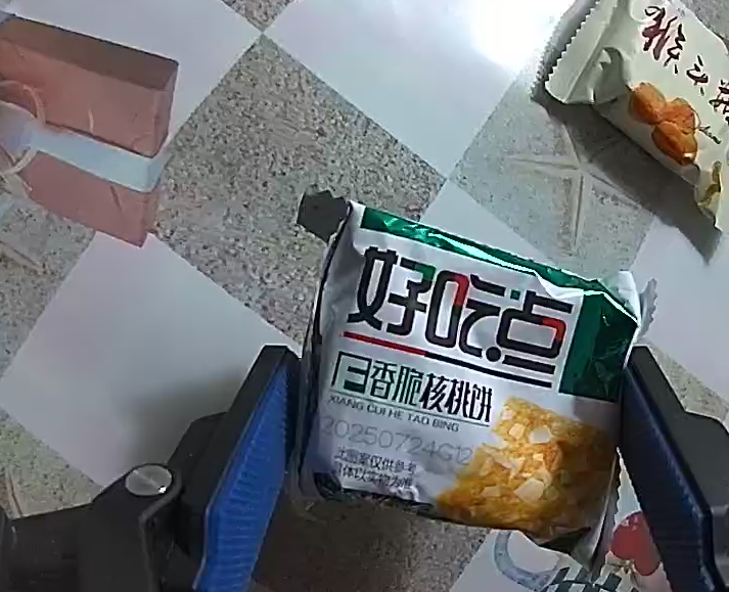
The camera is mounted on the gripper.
(1) Quick one: depth of the spot at (490, 18)? Round it. Write numbers in words.
Solution: seven inches
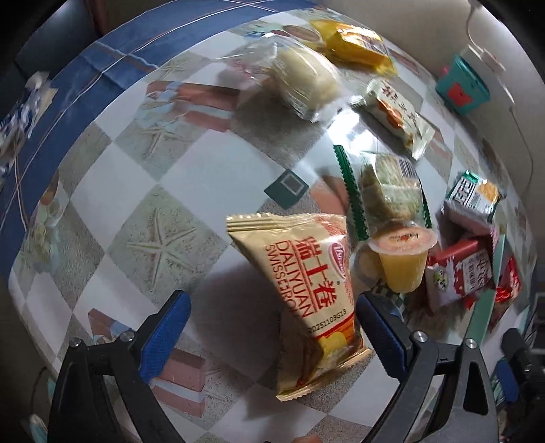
(2) Quick one: depth of the spot at (287, 165)? Round it. Write numbers in words.
Solution: five inches
